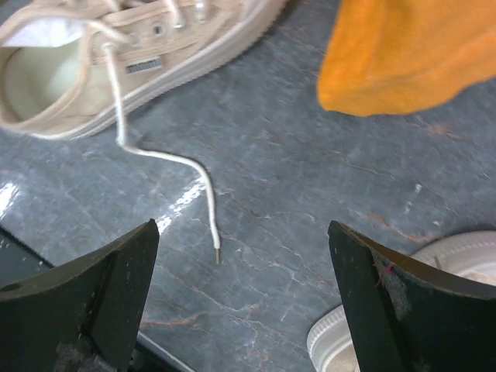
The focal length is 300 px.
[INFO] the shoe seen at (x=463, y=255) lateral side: right
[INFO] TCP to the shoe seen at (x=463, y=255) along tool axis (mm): 53
